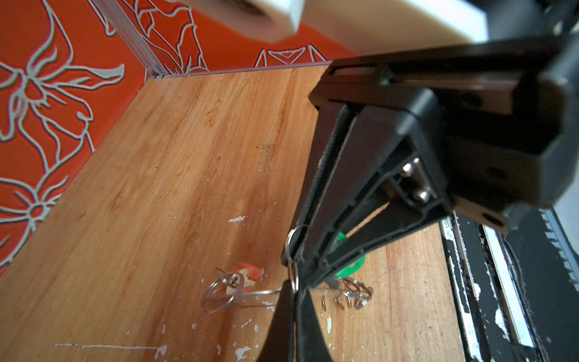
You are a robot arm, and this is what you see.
Tell me which of the orange-red key seen at 249,276 and the surface at 120,176 is more distant from the lens.
(A) the orange-red key seen at 249,276
(B) the surface at 120,176
(B)
Estimate how far from the lens the surface at 218,57 is.
(A) 627 millimetres
(B) 1088 millimetres
(C) 1887 millimetres
(D) 361 millimetres
(A)
Which is more close to camera, the surface at 443,98 or the surface at 82,232?
(A) the surface at 82,232
(B) the surface at 443,98
(B)
Tell me how much more distant the surface at 298,127 is than the surface at 338,118.
(A) 319 millimetres
(B) 165 millimetres
(A)
what depth is the surface at 387,298 at
(A) 245 millimetres
(B) 494 millimetres
(A)
Compute the norm of the vector from the orange-red key seen at 249,276 to the surface at 218,57.
(A) 1311 millimetres
(B) 608 millimetres
(B)
What distance separates the surface at 387,298 from the surface at 120,176?
(A) 533 millimetres
(B) 1151 millimetres
(A)
